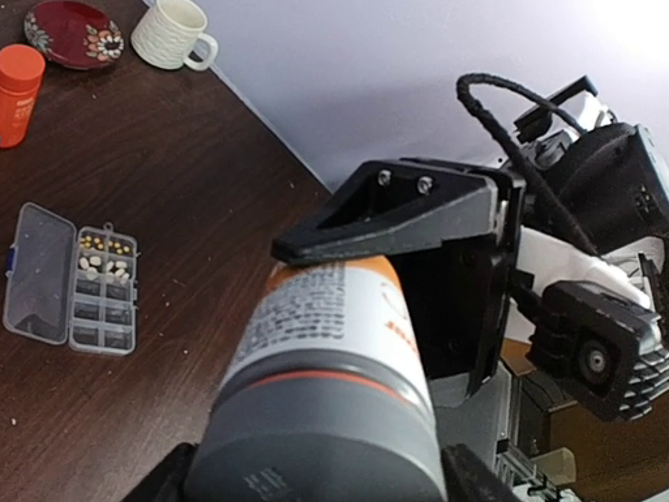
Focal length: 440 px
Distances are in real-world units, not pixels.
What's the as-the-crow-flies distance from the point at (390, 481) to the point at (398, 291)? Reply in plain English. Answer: Measured point to point, the point at (390, 481) and the point at (398, 291) are 7.5 cm apart.
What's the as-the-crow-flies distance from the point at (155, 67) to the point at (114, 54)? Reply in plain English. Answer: Measured point to point, the point at (155, 67) and the point at (114, 54) are 8.0 cm apart.
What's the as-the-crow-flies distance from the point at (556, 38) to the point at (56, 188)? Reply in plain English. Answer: Measured point to point, the point at (556, 38) and the point at (56, 188) are 69.6 cm apart.
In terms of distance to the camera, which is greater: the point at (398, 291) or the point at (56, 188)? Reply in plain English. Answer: When the point at (398, 291) and the point at (56, 188) are compared by camera distance, the farther is the point at (56, 188).
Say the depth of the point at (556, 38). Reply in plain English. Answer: In camera coordinates, the point at (556, 38) has a depth of 54.8 cm.
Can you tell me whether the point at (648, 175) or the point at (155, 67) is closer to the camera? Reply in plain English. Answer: Of the point at (648, 175) and the point at (155, 67), the camera is closer to the point at (648, 175).
